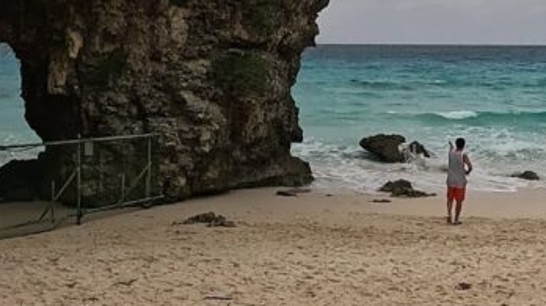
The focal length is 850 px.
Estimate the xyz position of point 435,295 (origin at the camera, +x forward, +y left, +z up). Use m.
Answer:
(9.96, -1.90, -1.67)

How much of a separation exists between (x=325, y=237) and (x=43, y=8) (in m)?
7.52

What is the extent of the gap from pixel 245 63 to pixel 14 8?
16.1 ft

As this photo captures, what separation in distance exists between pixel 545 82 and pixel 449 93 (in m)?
12.8

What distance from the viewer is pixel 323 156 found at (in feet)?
90.9

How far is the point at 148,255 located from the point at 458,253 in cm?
454

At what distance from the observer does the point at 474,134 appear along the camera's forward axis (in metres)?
33.9

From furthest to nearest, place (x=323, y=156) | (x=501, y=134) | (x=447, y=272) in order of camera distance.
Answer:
(x=501, y=134)
(x=323, y=156)
(x=447, y=272)

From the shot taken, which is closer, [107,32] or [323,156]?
[107,32]

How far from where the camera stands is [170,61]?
17430 millimetres

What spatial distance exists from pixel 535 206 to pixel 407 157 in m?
7.96

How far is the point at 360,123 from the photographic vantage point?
38072 mm

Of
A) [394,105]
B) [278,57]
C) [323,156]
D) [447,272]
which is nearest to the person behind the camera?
[447,272]

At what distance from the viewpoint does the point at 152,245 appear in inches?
506

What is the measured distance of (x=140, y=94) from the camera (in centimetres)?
1719

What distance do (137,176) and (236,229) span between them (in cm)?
335

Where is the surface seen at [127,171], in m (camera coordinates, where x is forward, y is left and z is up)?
(16.97, 2.89, -0.37)

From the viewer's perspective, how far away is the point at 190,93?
57.5 ft

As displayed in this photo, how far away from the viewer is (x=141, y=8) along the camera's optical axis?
1685 centimetres

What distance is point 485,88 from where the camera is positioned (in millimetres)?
59001

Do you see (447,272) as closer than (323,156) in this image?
Yes

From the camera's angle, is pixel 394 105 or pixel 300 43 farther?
pixel 394 105

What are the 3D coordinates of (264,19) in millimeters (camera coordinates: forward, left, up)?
(18357, 187, 2905)
